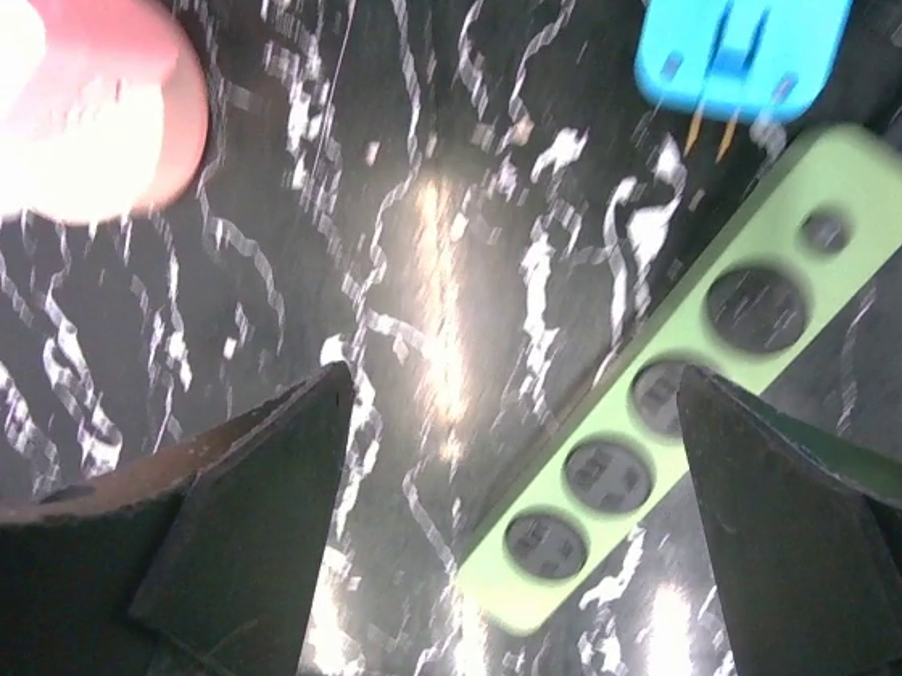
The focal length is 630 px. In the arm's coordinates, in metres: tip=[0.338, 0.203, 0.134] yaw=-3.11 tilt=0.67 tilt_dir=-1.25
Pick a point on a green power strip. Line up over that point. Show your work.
Green power strip: pixel (843, 200)
Where the gripper would land: (581, 278)
Offset right in the image ≈ 0.092 m
Offset up in the image ≈ 0.036 m
Image right, in the arm's axes = (cos(yaw), sin(yaw)) = (cos(-3.11), sin(-3.11)) = (-1.000, -0.032)
Image up, in the arm's axes = (-sin(yaw), cos(yaw)) = (0.032, -1.000)
Move = offset right × image right + offset up × image up = 0.092 × (-1.000, -0.032) + 0.036 × (0.032, -1.000) = (-0.091, -0.039) m
Target = tip + move = (0.338, 0.203) + (-0.091, -0.039) = (0.247, 0.164) m
Length of the move = √((-0.091)² + (-0.039)²) = 0.099 m
Lined up before the move (within 0.02 m)? 0.099 ≥ 0.02, so no
